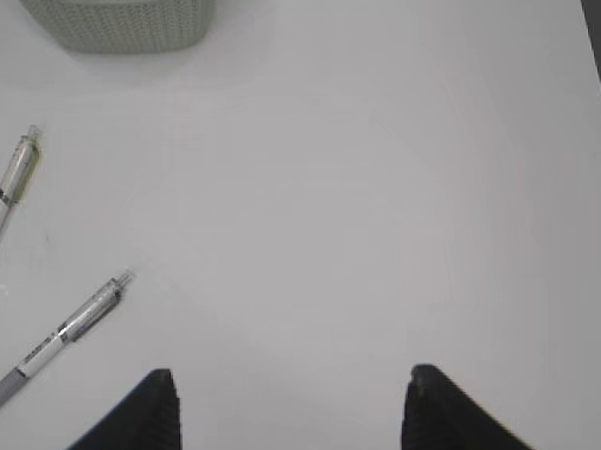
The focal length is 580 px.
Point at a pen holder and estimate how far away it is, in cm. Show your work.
Pixel: (94, 26)
Endpoints: (43, 27), (208, 27)
Size in pixels = 208 - 43 = 165 px
Actual size: about 11.9 cm
Depth = focal length * actual size / size in pixels = 580 * 11.9 / 165 = 41.8 cm
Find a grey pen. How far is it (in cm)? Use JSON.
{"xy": [104, 301], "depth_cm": 40.3}
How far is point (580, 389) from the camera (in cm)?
42.4
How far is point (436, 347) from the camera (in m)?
0.423
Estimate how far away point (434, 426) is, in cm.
9.9
